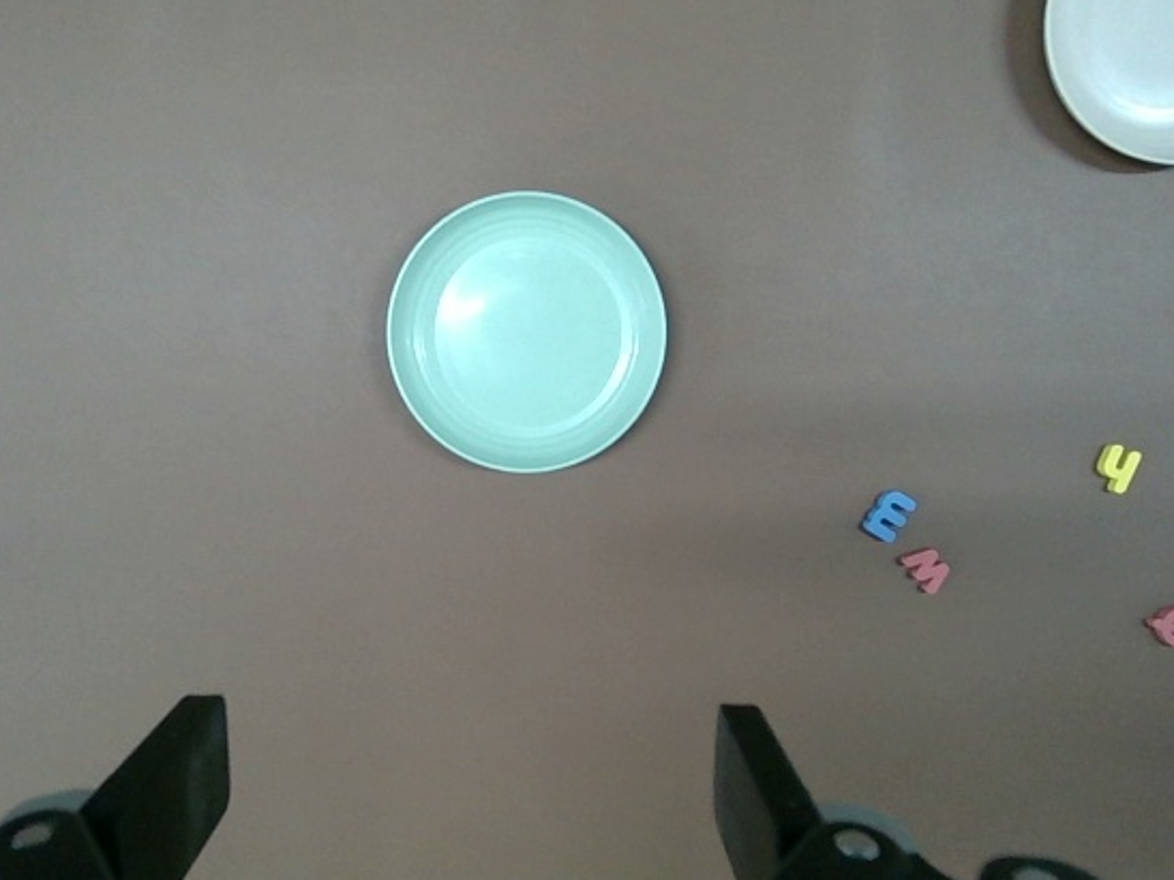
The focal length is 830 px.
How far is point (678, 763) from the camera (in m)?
0.654
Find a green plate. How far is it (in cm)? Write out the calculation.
Position in the image: (525, 326)
Opposite edges: (527, 193), (527, 472)
Size in the image = 472 - 193 = 279 px
True size ~ 19.9 cm
Depth = focal length * true size / size in the image = 830 * 19.9 / 279 = 59.2 cm
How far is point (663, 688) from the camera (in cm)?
64.8
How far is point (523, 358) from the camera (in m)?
0.614
